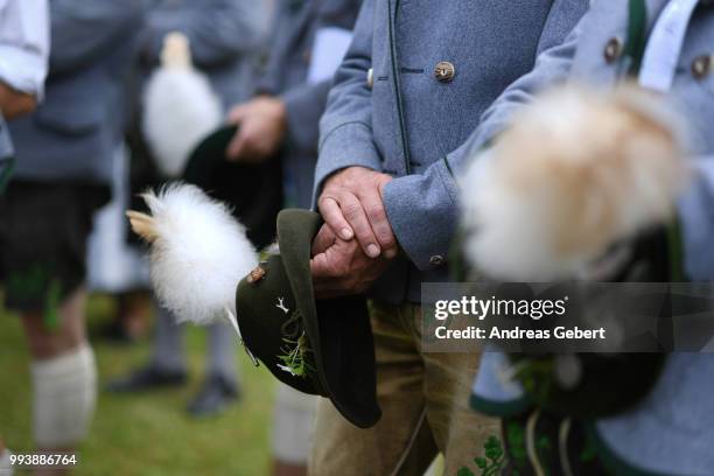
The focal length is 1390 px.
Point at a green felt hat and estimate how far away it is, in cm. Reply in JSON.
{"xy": [308, 326], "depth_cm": 160.4}
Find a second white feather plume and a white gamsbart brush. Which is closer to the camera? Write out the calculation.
Second white feather plume: pixel (194, 252), depth ≈ 166.6 cm
White gamsbart brush: pixel (573, 183), depth ≈ 124.0 cm
Comparison: 124.0 < 166.6
Answer: white gamsbart brush
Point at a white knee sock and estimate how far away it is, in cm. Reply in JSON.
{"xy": [64, 398], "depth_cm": 257.5}
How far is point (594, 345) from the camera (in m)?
1.345
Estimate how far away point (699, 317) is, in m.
1.376
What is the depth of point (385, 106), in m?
1.745
